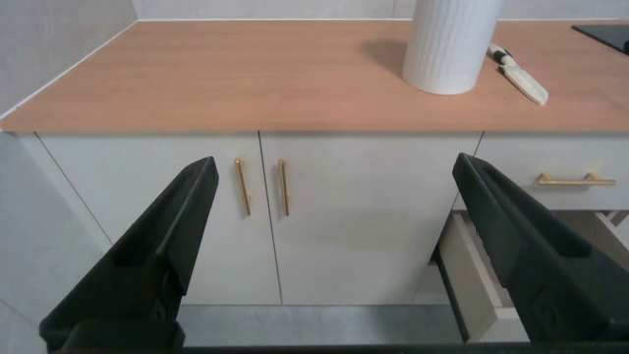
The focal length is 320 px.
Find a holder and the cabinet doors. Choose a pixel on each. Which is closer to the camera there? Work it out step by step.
Holder: pixel (447, 44), depth ~ 55.3 cm
Cabinet doors: pixel (260, 206), depth ~ 68.7 cm
Depths: 55.3 < 68.7
Closer to the camera: holder
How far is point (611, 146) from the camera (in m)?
0.608
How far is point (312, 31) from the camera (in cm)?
88.1
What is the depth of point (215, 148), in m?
0.565
